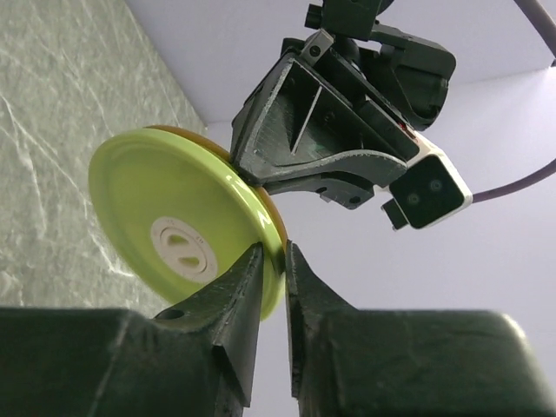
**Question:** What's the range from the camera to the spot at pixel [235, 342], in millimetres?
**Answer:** 79 millimetres

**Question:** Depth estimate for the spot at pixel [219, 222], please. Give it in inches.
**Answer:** 6.2 inches

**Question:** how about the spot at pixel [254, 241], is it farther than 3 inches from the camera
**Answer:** Yes

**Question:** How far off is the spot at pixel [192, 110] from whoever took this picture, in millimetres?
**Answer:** 872 millimetres

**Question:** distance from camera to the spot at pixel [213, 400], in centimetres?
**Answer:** 6.7 centimetres

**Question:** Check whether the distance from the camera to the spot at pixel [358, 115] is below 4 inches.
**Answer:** No

